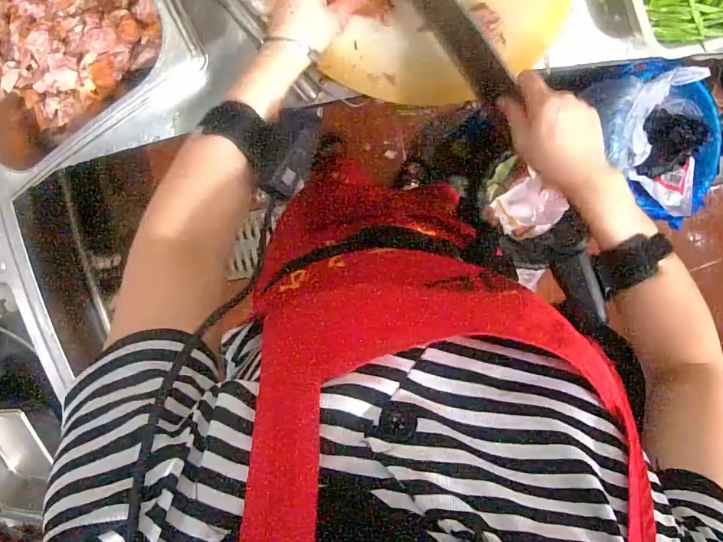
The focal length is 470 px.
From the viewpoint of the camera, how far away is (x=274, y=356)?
0.223 metres

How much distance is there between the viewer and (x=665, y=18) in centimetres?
40.1

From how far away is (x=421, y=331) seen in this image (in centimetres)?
25.1

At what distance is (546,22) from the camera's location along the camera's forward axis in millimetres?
438

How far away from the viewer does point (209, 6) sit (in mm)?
457

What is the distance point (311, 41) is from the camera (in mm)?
379
